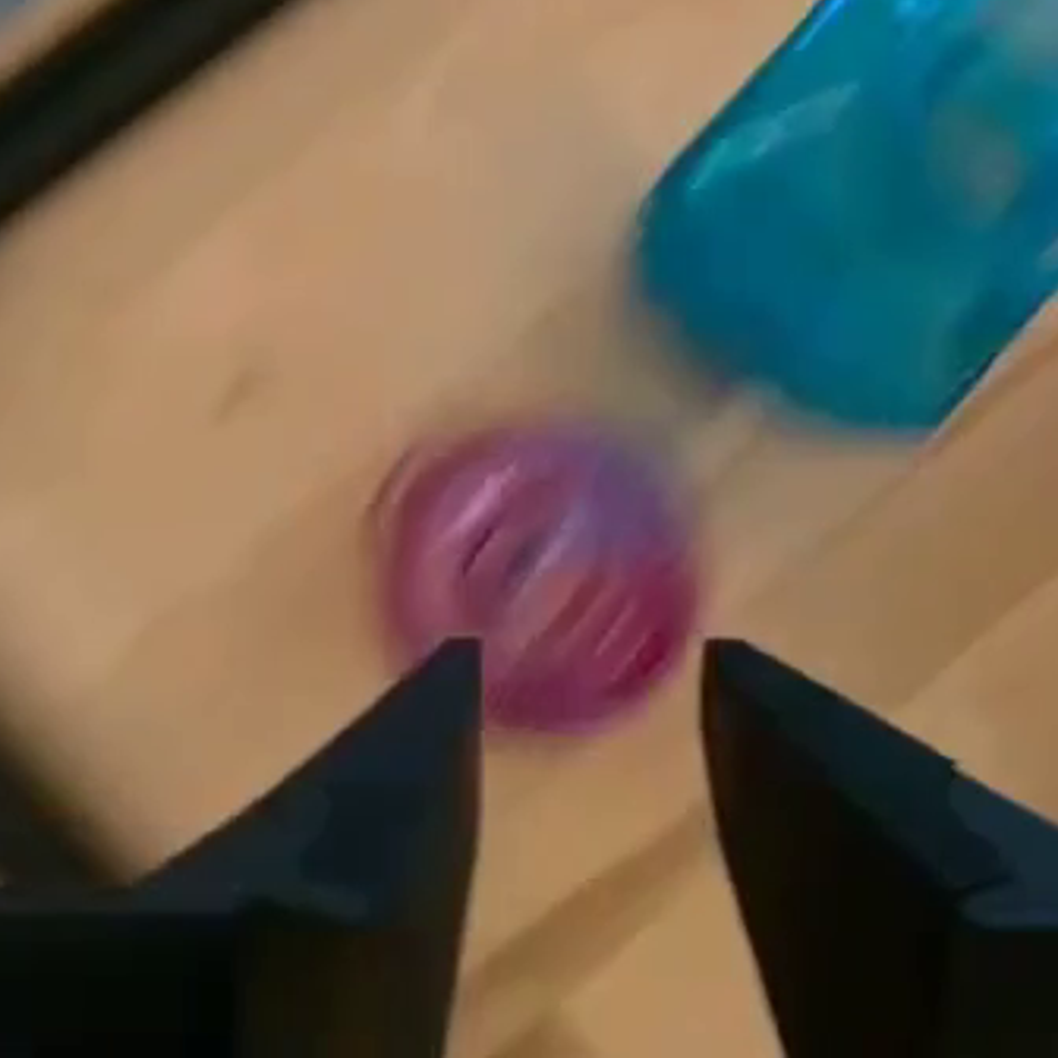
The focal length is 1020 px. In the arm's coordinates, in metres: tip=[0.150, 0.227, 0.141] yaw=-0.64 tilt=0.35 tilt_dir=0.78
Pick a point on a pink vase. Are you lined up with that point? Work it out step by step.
Pink vase: pixel (536, 568)
Where the gripper would land: (505, 575)
Offset right in the picture ≈ 0.008 m
Offset up in the picture ≈ 0.002 m
Picture right, in the arm's axes = (cos(yaw), sin(yaw)) = (cos(-0.64), sin(-0.64)) = (0.802, -0.597)
Picture up, in the arm's axes = (-sin(yaw), cos(yaw)) = (0.597, 0.802)
Move = offset right · picture right + offset up · picture up = 0.008 · (0.802, -0.597) + 0.002 · (0.597, 0.802) = (0.008, -0.003) m
Goal = tip + move = (0.150, 0.227) + (0.008, -0.003) = (0.158, 0.224) m
Distance to move = √(0.008² + (-0.003)²) = 0.009 m
Lined up (within 0.02 m)? 0.009 < 0.02, so yes
